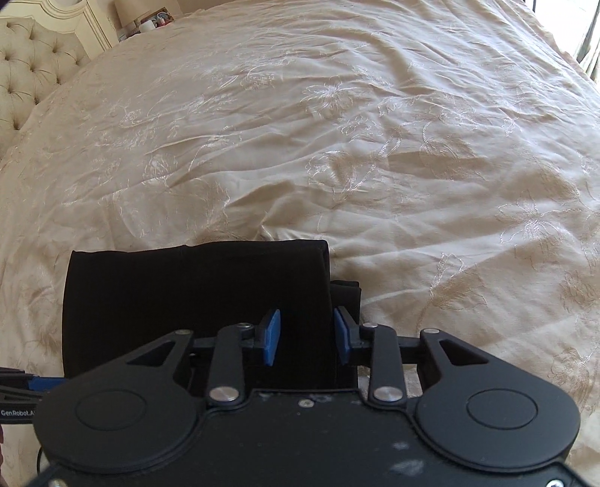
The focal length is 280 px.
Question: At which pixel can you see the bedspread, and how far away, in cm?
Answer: x=375, y=149, 24.7 cm

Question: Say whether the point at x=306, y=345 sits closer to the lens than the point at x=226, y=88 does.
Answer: Yep

